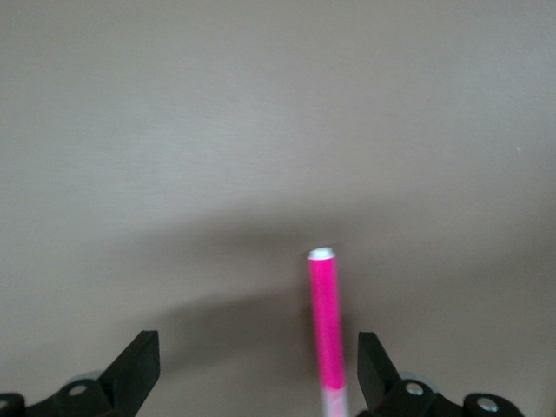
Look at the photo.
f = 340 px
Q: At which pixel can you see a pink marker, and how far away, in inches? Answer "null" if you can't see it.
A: 326,321, 8.5 in
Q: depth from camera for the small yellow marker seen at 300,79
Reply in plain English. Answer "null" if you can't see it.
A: null
